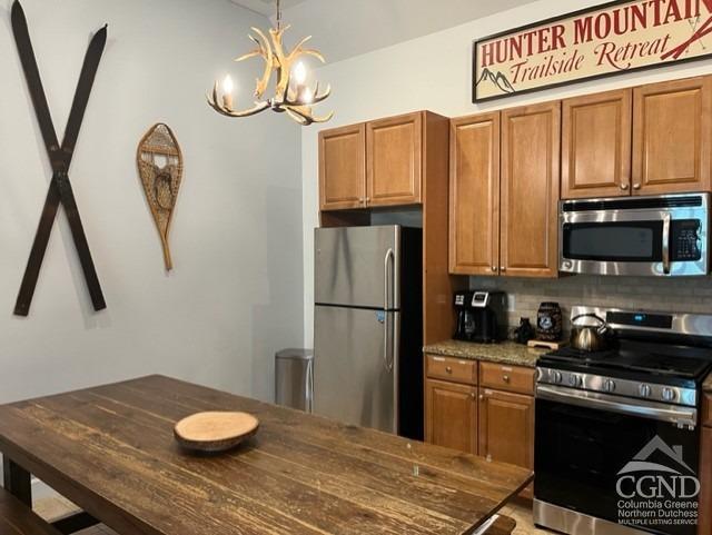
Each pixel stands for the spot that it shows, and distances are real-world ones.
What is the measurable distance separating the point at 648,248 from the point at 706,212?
295mm

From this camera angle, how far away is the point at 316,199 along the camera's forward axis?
4.58m

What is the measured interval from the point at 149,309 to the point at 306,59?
242 cm

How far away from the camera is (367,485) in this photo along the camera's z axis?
151 centimetres

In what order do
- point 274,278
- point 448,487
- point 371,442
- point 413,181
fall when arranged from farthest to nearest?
1. point 274,278
2. point 413,181
3. point 371,442
4. point 448,487

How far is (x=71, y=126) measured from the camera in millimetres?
3086

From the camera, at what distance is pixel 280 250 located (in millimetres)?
4453

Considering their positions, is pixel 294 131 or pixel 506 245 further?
pixel 294 131

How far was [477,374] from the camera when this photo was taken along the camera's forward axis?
118 inches

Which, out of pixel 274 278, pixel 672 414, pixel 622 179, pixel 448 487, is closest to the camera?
pixel 448 487

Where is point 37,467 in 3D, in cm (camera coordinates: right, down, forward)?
(-106, 67, 175)

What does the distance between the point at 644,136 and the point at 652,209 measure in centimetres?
39

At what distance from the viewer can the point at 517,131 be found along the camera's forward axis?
3098 millimetres

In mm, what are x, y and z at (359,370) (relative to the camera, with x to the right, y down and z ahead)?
(26, 679, 3439)

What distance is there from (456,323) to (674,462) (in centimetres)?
148

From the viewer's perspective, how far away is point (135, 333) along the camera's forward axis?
3.45 metres

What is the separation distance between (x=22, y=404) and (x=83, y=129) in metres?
1.70

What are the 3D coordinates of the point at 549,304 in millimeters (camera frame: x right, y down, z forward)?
(1173, 223, 3184)

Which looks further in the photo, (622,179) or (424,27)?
(424,27)

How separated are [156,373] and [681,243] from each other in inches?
128

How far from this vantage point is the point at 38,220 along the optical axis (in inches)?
118

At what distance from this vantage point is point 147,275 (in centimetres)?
351

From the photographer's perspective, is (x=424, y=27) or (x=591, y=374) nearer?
(x=591, y=374)
